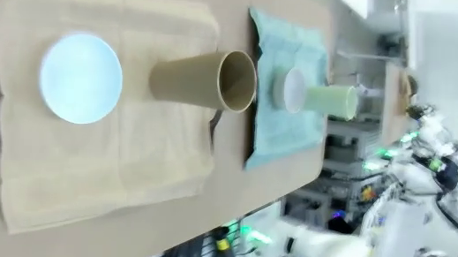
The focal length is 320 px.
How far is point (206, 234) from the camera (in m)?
0.934
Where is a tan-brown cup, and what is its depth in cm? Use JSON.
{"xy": [203, 82], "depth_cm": 41.1}
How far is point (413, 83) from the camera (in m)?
2.290
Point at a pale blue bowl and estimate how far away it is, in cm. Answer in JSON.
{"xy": [82, 78], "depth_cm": 38.7}
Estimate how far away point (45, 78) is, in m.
0.351
